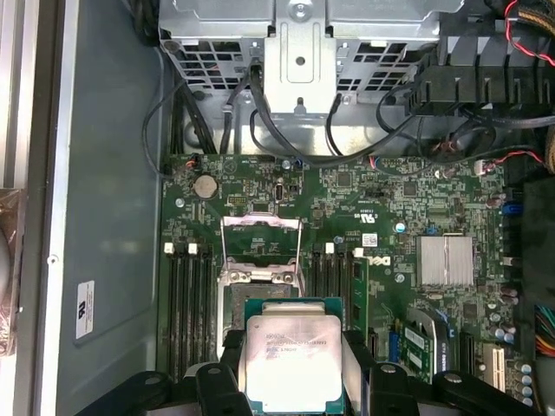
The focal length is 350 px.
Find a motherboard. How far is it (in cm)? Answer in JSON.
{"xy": [397, 243], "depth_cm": 30.1}
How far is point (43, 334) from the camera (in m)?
0.154
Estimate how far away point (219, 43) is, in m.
0.243
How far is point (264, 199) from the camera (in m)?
0.306
